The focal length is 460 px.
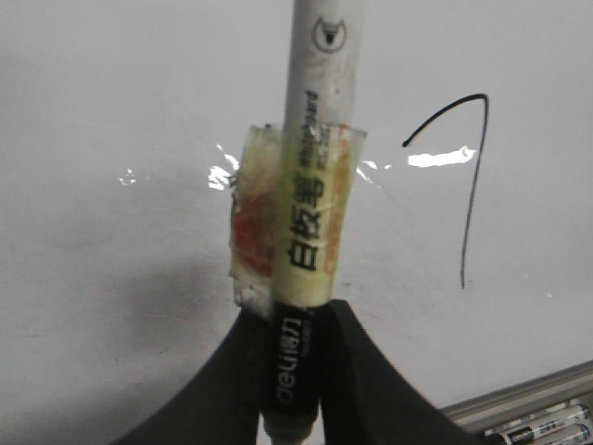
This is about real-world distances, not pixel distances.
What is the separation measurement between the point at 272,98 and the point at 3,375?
0.147 m

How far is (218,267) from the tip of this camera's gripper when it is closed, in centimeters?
8.3

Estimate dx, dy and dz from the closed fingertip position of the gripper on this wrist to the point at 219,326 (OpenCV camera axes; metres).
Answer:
(-0.033, 0.020, 0.081)

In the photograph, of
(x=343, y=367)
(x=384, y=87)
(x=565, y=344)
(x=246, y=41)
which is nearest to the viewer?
(x=343, y=367)

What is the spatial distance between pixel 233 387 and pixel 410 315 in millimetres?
178

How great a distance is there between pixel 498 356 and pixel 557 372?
0.050 m

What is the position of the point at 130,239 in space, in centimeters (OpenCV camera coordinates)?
(-6.5, 1.4, 17.8)

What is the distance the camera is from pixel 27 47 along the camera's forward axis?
0.158 m

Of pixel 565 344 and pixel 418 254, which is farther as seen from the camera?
pixel 565 344

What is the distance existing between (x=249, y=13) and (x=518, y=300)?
209 mm

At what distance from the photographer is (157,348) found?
0.621 feet

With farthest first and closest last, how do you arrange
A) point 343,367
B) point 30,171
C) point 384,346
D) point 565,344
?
point 565,344 → point 384,346 → point 30,171 → point 343,367

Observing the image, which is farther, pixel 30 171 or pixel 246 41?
pixel 246 41

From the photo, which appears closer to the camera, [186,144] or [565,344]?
[186,144]

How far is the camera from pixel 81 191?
0.169 m

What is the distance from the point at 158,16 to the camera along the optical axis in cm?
17.2

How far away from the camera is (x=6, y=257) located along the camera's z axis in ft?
0.535

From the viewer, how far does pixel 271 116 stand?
7.60 inches

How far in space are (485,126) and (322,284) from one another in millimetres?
170

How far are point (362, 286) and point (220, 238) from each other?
76mm

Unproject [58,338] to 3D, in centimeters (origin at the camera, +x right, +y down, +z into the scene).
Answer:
(-9.0, 5.1, 17.3)

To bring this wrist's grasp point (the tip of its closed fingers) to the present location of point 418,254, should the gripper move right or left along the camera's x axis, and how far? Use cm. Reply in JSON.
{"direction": "right", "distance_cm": 6.2}

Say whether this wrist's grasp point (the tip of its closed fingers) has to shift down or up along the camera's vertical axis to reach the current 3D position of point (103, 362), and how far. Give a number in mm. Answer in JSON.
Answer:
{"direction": "down", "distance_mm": 30}

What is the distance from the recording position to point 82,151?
0.550ft

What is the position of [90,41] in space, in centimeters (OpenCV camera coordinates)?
(-7.4, -5.8, 16.5)

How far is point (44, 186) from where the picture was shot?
16.5 centimetres

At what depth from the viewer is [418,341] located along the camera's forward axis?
0.240 m
